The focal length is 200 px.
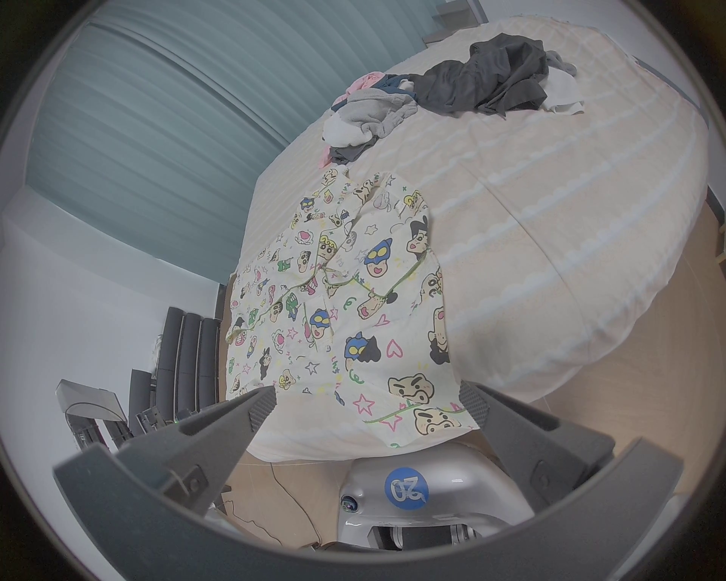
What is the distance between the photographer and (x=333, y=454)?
249 mm

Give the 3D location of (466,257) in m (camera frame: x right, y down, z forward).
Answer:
(0.126, -0.040, 0.220)

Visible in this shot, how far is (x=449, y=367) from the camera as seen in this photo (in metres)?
0.190

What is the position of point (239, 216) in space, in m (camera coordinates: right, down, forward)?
(-1.115, -0.658, 1.511)

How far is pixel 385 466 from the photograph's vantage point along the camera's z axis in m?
0.336

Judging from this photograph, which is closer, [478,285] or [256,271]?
[478,285]

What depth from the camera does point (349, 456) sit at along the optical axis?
24.4 centimetres

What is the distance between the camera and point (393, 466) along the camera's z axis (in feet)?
1.077

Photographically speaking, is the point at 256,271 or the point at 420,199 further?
the point at 256,271

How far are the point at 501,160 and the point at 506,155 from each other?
16mm

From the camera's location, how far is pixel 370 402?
22.0 centimetres

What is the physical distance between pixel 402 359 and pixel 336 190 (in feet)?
1.222

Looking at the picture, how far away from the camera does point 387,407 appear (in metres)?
0.209

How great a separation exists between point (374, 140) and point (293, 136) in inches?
45.24

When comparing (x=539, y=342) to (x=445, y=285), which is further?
(x=445, y=285)

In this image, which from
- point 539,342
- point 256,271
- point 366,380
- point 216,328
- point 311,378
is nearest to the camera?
point 539,342

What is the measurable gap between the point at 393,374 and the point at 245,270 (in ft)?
1.948

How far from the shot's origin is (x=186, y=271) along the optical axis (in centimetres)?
163.2

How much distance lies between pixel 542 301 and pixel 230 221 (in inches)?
80.35

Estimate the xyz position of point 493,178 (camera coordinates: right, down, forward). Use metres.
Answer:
(0.186, -0.160, 0.226)

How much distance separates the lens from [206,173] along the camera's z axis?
110.7 cm

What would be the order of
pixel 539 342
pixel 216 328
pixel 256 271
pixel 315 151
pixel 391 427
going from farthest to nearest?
pixel 216 328
pixel 315 151
pixel 256 271
pixel 391 427
pixel 539 342

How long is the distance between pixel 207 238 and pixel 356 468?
2.083m
